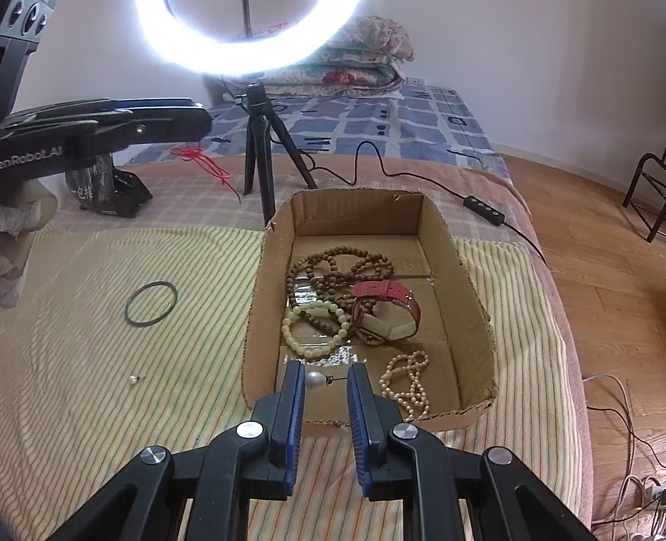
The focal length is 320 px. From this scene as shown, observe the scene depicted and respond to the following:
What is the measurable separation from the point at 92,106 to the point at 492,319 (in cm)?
37.8

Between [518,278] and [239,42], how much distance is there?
42.4 cm

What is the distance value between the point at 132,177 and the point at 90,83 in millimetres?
445

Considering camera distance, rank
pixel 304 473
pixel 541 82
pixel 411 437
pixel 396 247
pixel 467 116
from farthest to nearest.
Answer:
pixel 541 82 → pixel 467 116 → pixel 396 247 → pixel 304 473 → pixel 411 437

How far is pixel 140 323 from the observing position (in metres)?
0.300

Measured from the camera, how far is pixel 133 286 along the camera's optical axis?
0.345 metres

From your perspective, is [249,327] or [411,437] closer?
[411,437]

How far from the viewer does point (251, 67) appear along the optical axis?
1.002 ft

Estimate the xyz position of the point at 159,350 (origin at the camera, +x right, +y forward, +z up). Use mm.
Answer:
(-176, 277, -79)

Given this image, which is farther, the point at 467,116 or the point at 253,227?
the point at 467,116

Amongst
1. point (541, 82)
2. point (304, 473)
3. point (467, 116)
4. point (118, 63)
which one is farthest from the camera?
point (541, 82)

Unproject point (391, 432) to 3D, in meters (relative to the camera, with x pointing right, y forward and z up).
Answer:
(0.016, 0.073, -0.042)

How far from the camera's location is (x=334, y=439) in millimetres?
217

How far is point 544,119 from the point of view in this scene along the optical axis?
1.253m

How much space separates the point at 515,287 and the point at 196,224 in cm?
43.6

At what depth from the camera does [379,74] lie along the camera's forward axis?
96.3 cm

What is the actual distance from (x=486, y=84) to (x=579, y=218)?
0.790 metres

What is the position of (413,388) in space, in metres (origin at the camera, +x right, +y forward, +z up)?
(0.065, 0.233, -0.093)

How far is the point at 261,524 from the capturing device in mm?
166

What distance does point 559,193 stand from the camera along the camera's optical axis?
118.5 cm

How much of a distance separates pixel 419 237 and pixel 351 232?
0.279 ft

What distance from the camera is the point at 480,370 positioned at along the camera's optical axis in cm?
20.8

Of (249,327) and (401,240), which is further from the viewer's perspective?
(401,240)
